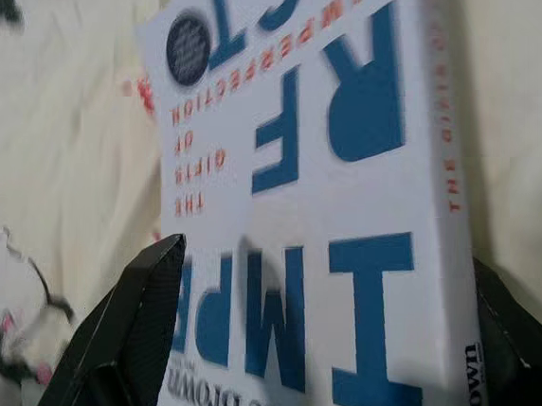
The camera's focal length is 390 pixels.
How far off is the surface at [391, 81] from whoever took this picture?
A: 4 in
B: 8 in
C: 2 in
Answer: A: 4 in
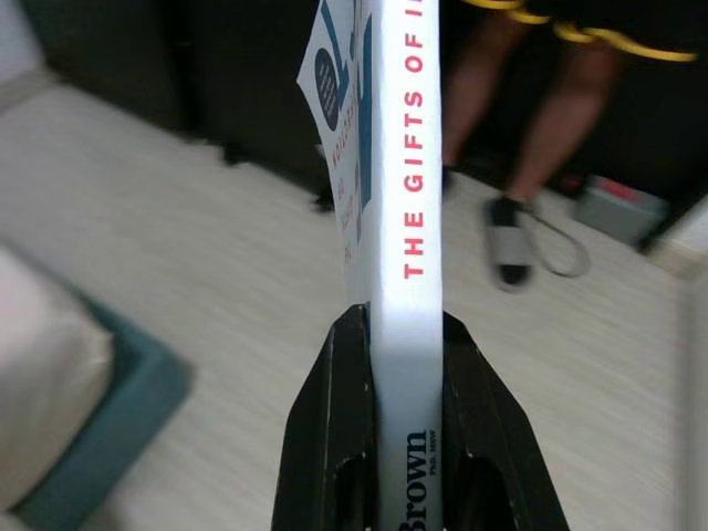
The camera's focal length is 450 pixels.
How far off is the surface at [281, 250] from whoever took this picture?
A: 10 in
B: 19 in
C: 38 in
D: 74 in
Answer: C: 38 in
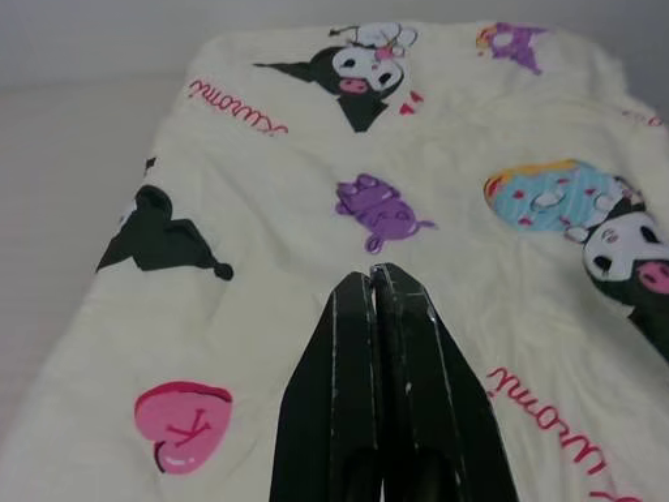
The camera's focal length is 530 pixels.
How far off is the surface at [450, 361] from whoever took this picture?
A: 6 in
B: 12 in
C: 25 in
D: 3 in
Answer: D: 3 in
